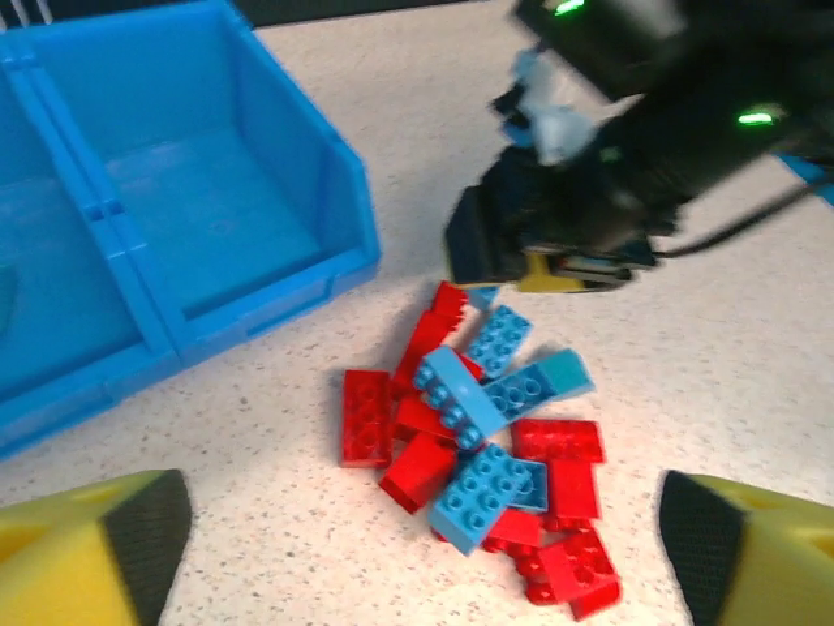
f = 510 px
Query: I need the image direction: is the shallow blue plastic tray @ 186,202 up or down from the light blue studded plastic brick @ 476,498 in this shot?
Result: up
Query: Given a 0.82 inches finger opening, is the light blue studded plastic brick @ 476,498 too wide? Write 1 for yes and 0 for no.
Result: 1
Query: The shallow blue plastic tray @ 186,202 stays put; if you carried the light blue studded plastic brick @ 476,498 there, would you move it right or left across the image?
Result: left
